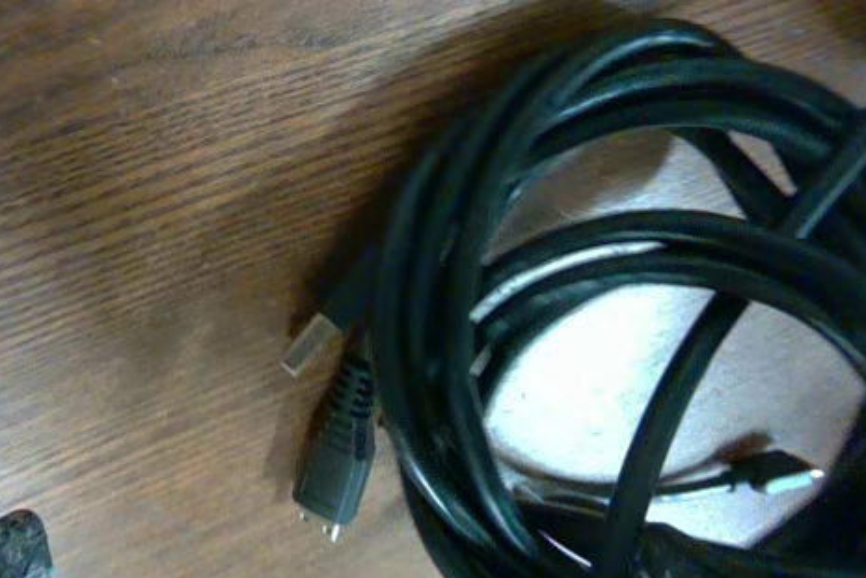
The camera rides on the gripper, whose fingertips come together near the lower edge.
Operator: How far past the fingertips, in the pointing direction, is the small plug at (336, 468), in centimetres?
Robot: 3.7
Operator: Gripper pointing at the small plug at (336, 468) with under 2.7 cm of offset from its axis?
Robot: Yes.
